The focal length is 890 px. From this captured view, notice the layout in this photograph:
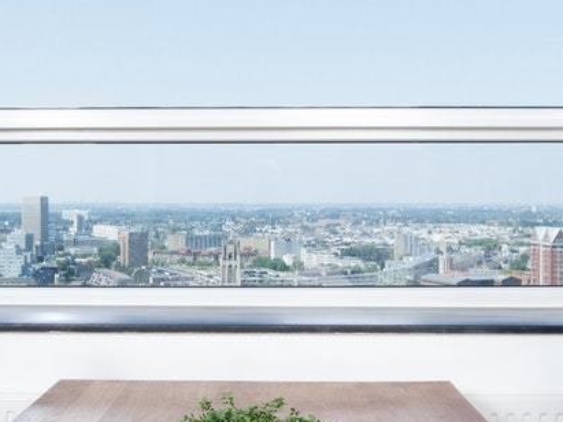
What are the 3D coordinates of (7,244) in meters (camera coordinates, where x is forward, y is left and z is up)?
(2.85, 0.89, -0.11)

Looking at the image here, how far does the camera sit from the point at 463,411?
173cm

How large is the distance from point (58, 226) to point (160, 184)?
363 mm

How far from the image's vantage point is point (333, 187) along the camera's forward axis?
9.43 feet

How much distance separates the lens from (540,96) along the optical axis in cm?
286

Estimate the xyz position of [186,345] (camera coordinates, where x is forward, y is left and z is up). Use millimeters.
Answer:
(2450, 264, -376)

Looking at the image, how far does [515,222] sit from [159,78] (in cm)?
123

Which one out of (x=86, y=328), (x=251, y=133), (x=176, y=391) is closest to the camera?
(x=176, y=391)

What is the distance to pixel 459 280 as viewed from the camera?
113 inches

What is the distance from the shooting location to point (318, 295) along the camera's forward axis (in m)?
2.81

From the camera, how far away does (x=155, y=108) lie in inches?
110

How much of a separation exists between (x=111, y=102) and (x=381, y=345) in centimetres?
115

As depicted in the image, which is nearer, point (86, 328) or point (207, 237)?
point (86, 328)

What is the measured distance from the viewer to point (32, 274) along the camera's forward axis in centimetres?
285

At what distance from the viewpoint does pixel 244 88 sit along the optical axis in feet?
9.33

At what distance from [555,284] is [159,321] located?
128cm

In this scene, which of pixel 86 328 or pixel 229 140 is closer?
pixel 86 328

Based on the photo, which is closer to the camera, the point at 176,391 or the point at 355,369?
the point at 176,391

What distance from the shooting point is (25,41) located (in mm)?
2831

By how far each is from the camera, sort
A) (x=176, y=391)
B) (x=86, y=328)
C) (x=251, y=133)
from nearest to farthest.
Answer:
(x=176, y=391)
(x=86, y=328)
(x=251, y=133)

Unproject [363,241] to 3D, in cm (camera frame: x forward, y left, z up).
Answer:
(287, -26, -10)

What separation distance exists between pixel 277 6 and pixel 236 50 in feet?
0.63

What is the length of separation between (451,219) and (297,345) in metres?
0.75
